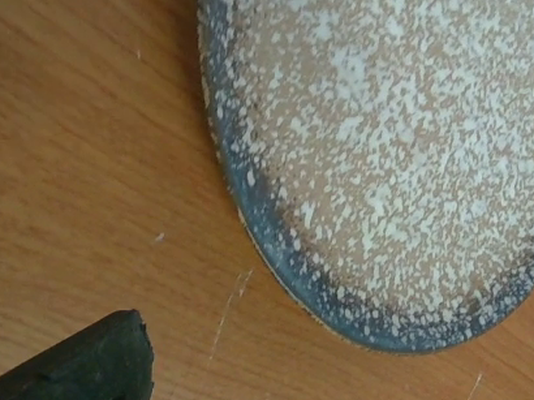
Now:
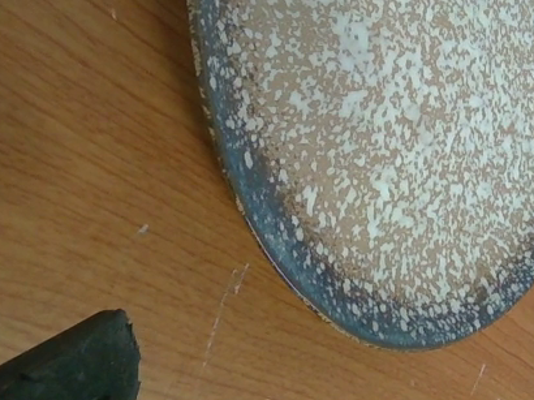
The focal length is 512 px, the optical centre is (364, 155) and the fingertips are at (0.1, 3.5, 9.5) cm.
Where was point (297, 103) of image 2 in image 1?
[297, 128]
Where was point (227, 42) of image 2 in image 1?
[234, 77]
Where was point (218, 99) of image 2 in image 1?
[224, 127]
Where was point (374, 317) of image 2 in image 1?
[366, 322]
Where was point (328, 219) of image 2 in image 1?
[325, 232]
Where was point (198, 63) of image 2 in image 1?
[207, 97]
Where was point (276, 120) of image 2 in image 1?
[278, 143]
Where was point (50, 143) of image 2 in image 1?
[83, 163]
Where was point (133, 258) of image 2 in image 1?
[151, 262]
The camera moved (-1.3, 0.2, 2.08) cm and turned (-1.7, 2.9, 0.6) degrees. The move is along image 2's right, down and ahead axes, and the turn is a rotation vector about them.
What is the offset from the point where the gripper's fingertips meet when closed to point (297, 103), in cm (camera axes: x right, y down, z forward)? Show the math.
Match in image 1: (297, 128)
Lens distortion: small
With the camera's turn undone = (297, 128) rotated by (1.7, -2.9, -0.6) degrees = (270, 113)
Disparity in x = 270 - 297 = -27 px
Pixels from centre = 270 - 364 = -94 px
Depth = (focal length * move right - pixels from centre * move ahead) / disparity = (512 * (-1.3) - (-94) * 2.08) / (-27) = (-665.6 - (-195.52)) / (-27) = -470.08 / (-27) = 17.4 cm
Right of the camera = (x - centre x) * depth / focal length = (297 - 364) * 17.4 / 512 = -2.3 cm
Down from the camera = (y - centre y) * depth / focal length = (103 - 155) * 17.4 / 512 = -1.8 cm
Offset = (right, down, depth) - fingertips = (-2.3, -1.8, 17.4) - (0.1, 3.5, 9.5) = (-2.4, -5.3, 7.9) cm
Is that point where the fingertips would close? no
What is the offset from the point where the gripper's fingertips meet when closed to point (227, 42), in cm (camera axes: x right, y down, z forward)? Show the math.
Match in image 1: (234, 77)
Lens distortion: small
With the camera's turn undone = (234, 77) rotated by (1.7, -2.9, -0.6) degrees = (204, 62)
Disparity in x = 204 - 227 = -23 px
Pixels from centre = 204 - 364 = -160 px
Depth = (focal length * move right - pixels from centre * move ahead) / disparity = (512 * (-1.3) - (-160) * 2.08) / (-23) = (-665.6 - (-332.8)) / (-23) = -332.8 / (-23) = 14.5 cm
Right of the camera = (x - centre x) * depth / focal length = (227 - 364) * 14.5 / 512 = -3.9 cm
Down from the camera = (y - centre y) * depth / focal length = (42 - 155) * 14.5 / 512 = -3.2 cm
Offset = (right, down, depth) - fingertips = (-3.9, -3.2, 14.5) - (0.1, 3.5, 9.5) = (-4.0, -6.7, 5.0) cm
Is that point where the fingertips would close? no
